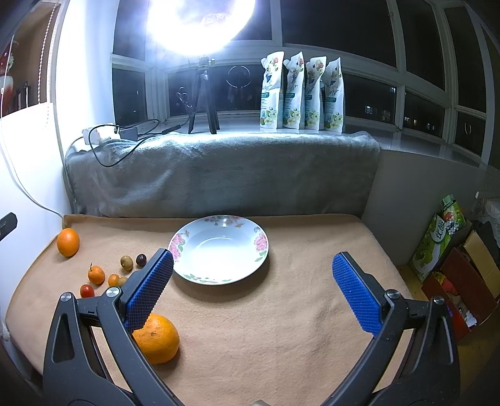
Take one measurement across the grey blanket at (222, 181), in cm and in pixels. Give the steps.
Real span ≈ 17.0 cm
Endpoints: (222, 132), (222, 214)
Span in pixels = 214 - 132 = 82 px
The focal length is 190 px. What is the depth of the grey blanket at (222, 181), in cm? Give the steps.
Distance from the camera = focal length * real span / span in pixels = 190 * 17.0 / 82 = 39.4 cm
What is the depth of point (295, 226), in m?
0.40
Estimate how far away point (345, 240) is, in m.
0.35
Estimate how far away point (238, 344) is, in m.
0.19
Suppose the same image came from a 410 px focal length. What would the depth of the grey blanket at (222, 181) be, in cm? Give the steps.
Distance from the camera = focal length * real span / span in pixels = 410 * 17.0 / 82 = 85.0 cm
